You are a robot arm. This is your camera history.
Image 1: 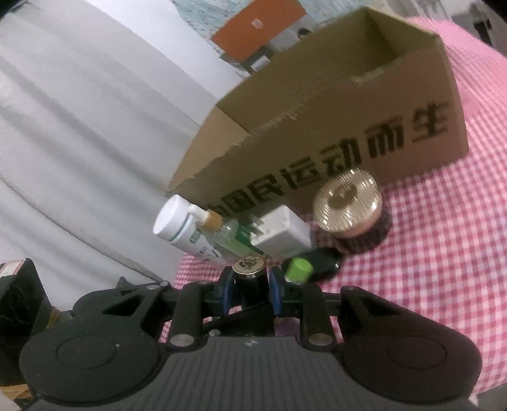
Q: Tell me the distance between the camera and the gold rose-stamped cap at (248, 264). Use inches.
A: 4.8
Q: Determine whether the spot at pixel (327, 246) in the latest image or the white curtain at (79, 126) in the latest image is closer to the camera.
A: spot at pixel (327, 246) in the latest image
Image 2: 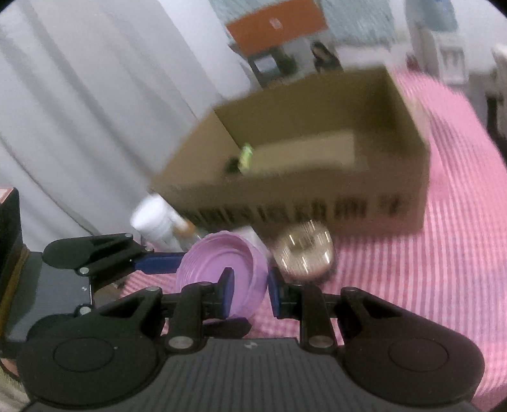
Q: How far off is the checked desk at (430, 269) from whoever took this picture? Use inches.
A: 7.0
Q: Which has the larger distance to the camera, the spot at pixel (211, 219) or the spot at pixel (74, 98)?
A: spot at pixel (74, 98)
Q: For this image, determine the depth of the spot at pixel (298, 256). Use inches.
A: 8.3
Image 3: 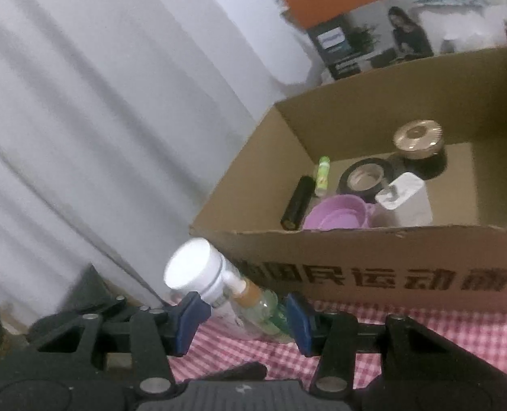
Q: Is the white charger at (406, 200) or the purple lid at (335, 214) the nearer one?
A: white charger
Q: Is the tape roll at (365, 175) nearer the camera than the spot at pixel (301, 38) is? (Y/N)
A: Y.
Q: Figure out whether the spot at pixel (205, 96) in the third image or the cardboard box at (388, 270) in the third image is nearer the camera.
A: cardboard box at (388, 270) in the third image
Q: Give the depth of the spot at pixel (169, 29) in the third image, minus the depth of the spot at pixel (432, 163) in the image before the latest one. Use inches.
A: 40.1
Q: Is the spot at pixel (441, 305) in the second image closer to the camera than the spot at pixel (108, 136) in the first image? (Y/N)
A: Y.
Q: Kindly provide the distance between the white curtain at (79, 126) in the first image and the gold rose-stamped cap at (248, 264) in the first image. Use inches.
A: 53.2
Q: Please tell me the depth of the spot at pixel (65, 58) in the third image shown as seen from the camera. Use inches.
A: 37.4
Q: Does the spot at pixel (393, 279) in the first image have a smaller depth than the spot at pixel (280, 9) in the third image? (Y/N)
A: Y.
